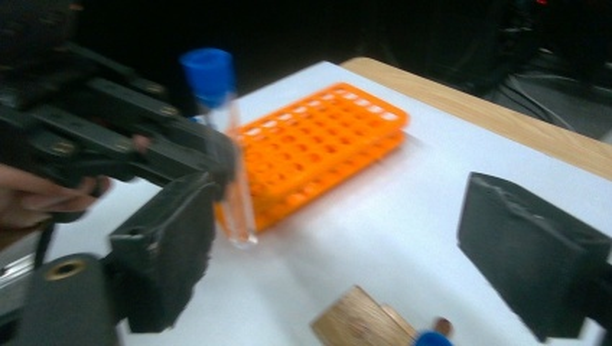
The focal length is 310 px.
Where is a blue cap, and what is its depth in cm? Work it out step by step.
Pixel: (207, 61)
Edges: (202, 50), (222, 102)
Apparent span = sqrt((222 - 202)**2 + (102 - 50)**2) = 56 px
Real span ~ 2.3 cm
Depth = focal length * real span / apparent span = 310 * 2.3 / 56 = 12.7 cm
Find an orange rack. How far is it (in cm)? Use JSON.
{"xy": [318, 140], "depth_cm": 35.1}
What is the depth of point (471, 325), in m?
0.23
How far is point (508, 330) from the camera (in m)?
0.23
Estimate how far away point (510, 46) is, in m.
1.54
